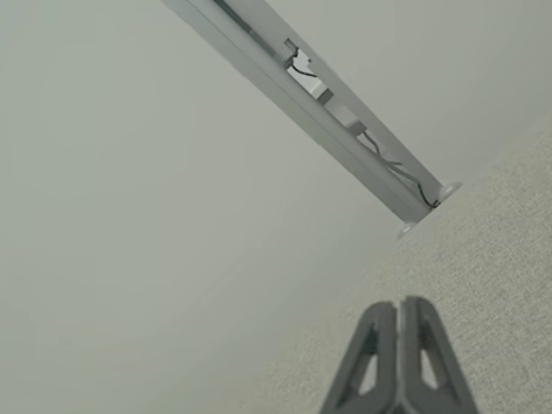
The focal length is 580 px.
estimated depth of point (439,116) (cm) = 65.9
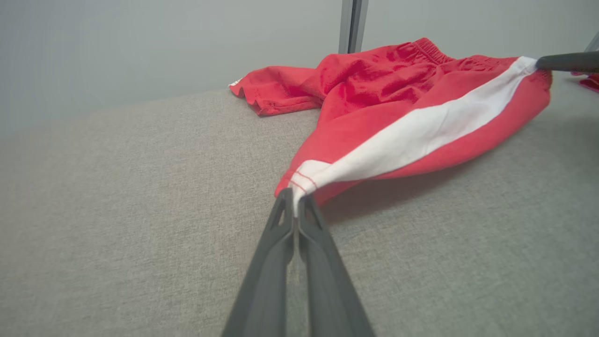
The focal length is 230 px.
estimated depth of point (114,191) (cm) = 18.2
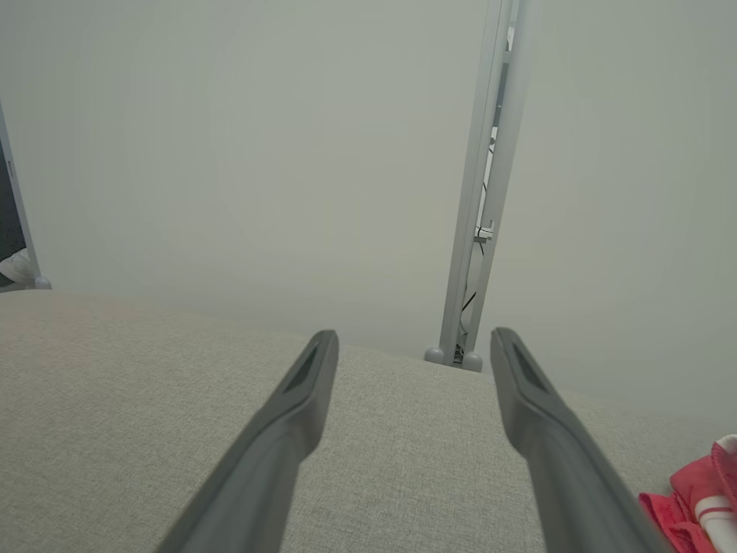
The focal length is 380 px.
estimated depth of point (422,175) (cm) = 64.9
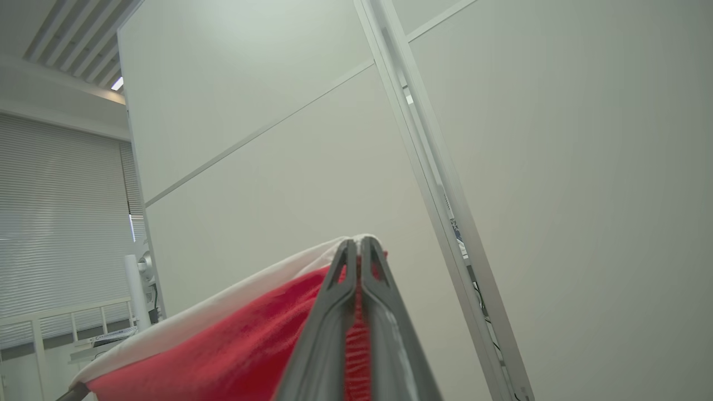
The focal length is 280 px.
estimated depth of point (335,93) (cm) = 70.4
